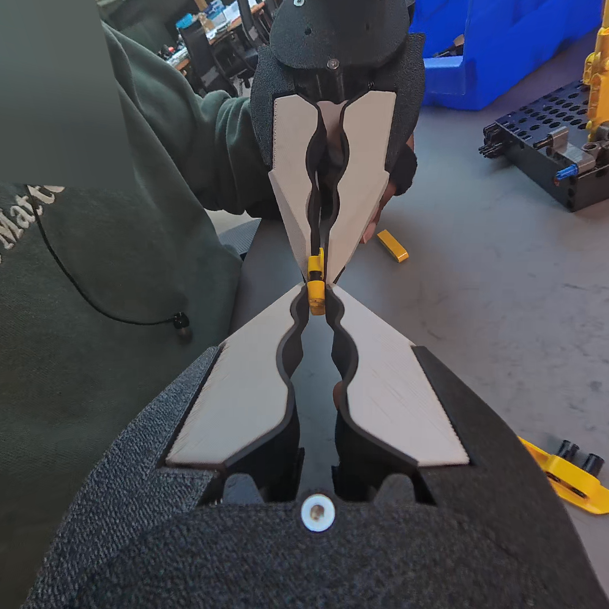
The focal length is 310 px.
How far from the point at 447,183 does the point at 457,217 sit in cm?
4.9

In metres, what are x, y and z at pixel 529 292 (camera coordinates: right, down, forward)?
(0.125, -0.006, 0.162)

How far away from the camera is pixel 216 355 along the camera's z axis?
92 millimetres

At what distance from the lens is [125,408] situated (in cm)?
20.5

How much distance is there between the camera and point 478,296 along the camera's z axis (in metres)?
0.176

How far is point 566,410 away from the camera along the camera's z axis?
0.122 m

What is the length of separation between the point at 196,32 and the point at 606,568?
365.7 centimetres

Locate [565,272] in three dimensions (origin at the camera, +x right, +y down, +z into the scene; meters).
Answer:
(0.144, -0.017, 0.159)

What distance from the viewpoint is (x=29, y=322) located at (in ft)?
0.604

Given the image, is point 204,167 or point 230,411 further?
point 204,167

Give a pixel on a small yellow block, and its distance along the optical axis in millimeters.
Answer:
(392, 245), 230 millimeters

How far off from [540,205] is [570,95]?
3.53 inches

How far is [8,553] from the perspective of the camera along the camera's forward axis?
16.0 centimetres

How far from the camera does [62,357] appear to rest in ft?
0.625

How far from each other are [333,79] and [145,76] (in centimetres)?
25.2

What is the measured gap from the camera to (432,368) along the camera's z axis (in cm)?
8.4

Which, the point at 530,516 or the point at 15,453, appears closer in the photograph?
the point at 530,516

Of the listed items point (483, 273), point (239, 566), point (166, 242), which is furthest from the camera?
point (166, 242)
